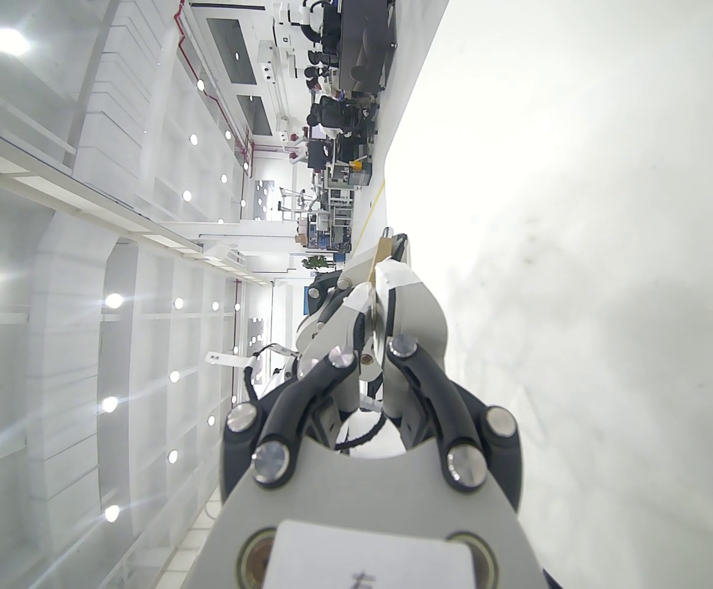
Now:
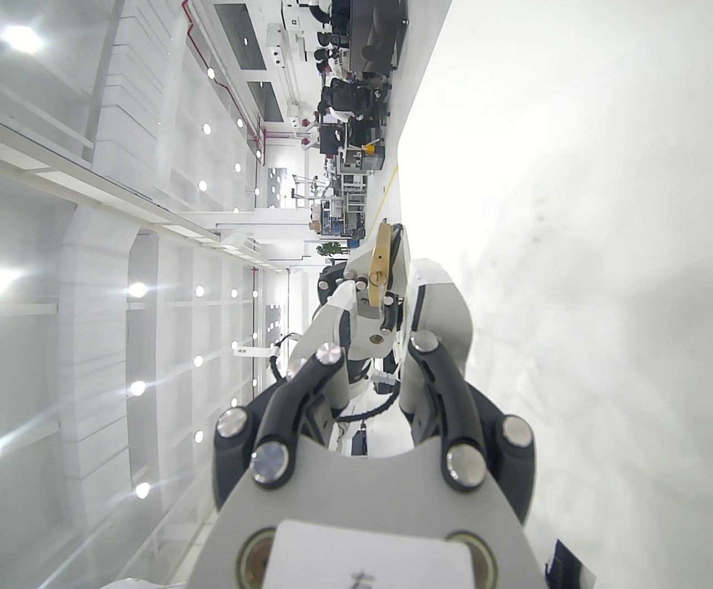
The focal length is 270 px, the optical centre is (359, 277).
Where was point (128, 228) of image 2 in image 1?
[107, 237]
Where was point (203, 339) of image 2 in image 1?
[181, 354]
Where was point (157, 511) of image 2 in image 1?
[127, 535]
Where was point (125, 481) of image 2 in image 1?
[93, 503]
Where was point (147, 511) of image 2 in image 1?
[116, 535]
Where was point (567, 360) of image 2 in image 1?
[559, 383]
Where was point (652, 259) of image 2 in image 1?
[646, 282]
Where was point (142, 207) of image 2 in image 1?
[123, 215]
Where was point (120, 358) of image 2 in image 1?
[91, 372]
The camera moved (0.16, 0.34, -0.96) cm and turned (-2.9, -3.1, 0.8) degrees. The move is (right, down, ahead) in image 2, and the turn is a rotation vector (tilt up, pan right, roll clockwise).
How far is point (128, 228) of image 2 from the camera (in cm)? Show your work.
Same point in image 1: (107, 237)
Lens distortion: too large to triangulate
Depth by eye ≈ 288.5 cm
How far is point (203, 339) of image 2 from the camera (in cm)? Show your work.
Same point in image 1: (181, 354)
Lens distortion: small
Corrected for the turn = (181, 354) rotated by (2.9, 3.1, -0.8) degrees = (204, 339)
Parallax in x = 204 - 203 = 1 px, too small to triangulate
Depth by eye ≈ 424.0 cm
